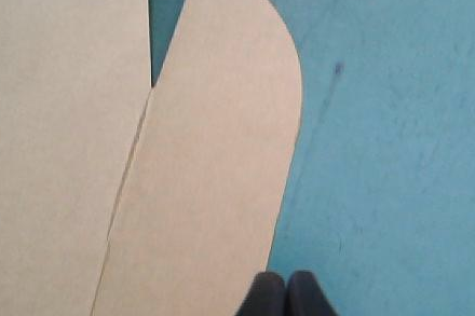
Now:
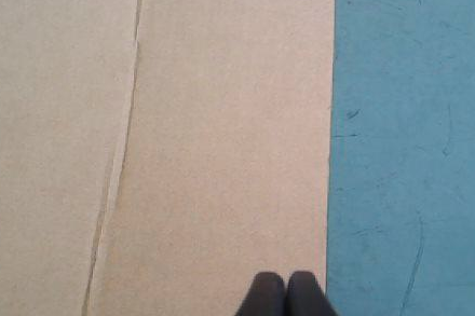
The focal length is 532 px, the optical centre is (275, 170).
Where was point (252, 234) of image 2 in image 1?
out of view
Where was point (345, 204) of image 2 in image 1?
out of view
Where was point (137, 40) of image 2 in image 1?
[108, 245]
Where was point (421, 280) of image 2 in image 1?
out of view
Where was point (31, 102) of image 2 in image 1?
[16, 288]
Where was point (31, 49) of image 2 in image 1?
[22, 237]
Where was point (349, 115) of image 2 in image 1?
out of view
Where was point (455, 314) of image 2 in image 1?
out of view
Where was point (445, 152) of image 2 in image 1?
out of view
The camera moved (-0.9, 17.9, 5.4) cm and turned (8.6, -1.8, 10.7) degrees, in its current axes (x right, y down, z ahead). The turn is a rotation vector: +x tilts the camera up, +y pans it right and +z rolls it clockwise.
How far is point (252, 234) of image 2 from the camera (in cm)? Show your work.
Same point in image 1: out of view, so can't triangulate
Depth by eye: about 23.4 cm
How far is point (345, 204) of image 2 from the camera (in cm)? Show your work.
Same point in image 1: out of view, so can't triangulate
Depth by eye: about 23.9 cm
